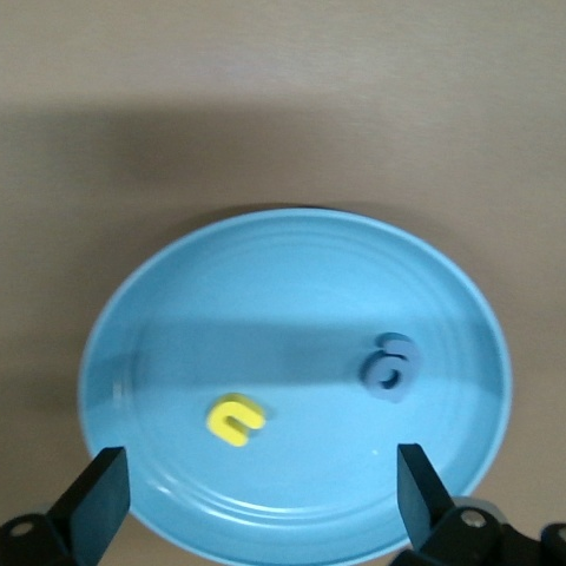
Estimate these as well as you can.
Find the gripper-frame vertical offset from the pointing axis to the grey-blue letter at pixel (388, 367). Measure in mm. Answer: 13 up
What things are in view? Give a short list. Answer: Blue plate, yellow character, grey-blue character, black gripper fingers
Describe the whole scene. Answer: A round light blue plate sits on a plain tan surface, with two small characters lying on it, one yellow and one grey-blue. Two black gripper fingers reach in from the bottom corners. A soft shadow falls across the plate and the surface behind it.
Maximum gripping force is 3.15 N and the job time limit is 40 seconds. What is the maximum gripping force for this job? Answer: The maximum gripping force is 3.15 N.
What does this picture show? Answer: It shows a robot gripper's view of a blue plate holding a yellow character and a grey-blue character on a tan surface.
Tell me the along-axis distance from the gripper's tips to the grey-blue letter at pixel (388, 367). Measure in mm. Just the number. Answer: 59
